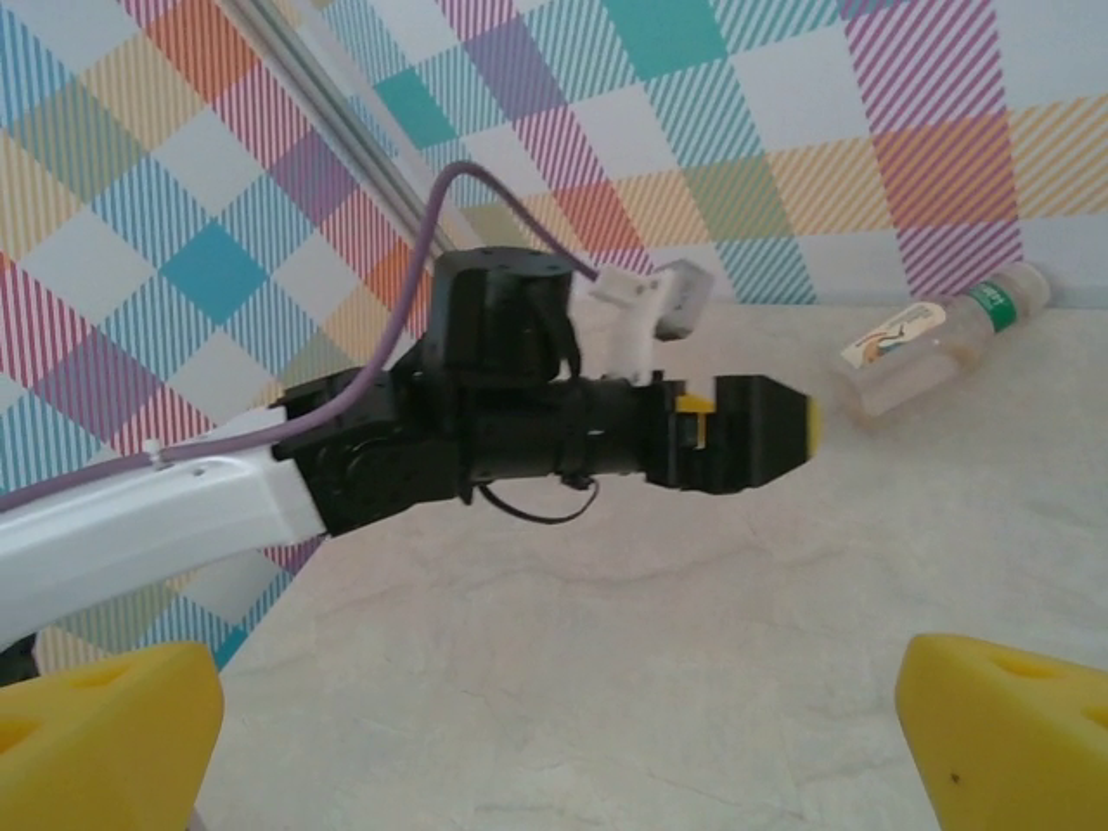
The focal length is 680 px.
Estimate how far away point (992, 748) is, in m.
0.075
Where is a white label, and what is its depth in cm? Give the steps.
Pixel: (918, 319)
Edge pixels: (846, 359), (939, 306)
Span in pixels = sqrt((939 - 846)^2 + (359 - 306)^2) = 107 px
Physical span ≈ 7.7 cm
Distance from the camera = focal length * physical span / span in pixels = 680 * 7.7 / 107 = 48.9 cm
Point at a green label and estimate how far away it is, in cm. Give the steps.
Pixel: (998, 303)
Edge pixels: (980, 284), (1010, 324)
Span in pixels = sqrt((1010 - 980)^2 + (324 - 284)^2) = 50 px
Physical span ≈ 3.7 cm
Distance from the camera = focal length * physical span / span in pixels = 680 * 3.7 / 50 = 50.3 cm
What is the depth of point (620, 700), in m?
0.495
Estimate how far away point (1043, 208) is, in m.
0.479
